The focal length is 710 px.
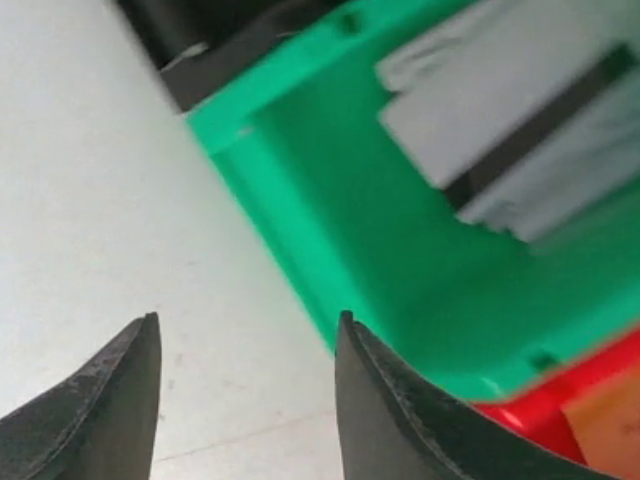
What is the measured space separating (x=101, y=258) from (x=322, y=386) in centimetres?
10.4

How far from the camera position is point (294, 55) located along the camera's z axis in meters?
0.196

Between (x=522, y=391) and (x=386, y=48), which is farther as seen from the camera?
(x=386, y=48)

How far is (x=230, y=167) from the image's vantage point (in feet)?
0.777

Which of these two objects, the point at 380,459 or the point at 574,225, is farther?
the point at 574,225

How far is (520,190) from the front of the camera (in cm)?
27.5

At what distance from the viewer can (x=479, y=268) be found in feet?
0.932

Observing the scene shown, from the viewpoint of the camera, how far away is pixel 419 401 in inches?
3.88

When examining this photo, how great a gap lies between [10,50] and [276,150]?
11.4 centimetres

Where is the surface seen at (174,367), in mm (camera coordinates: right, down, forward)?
(-60, 52, 286)

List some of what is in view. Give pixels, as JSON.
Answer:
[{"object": "green bin", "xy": [340, 236]}]

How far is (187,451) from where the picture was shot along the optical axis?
293 mm

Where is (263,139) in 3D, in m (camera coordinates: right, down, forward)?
(-0.019, -0.032, 0.230)

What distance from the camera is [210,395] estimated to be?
0.290 metres

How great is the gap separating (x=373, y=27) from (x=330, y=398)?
0.159m

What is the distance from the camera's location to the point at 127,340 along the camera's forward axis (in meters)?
0.123

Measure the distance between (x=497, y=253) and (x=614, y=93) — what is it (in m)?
0.072

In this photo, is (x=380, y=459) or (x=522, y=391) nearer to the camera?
(x=380, y=459)
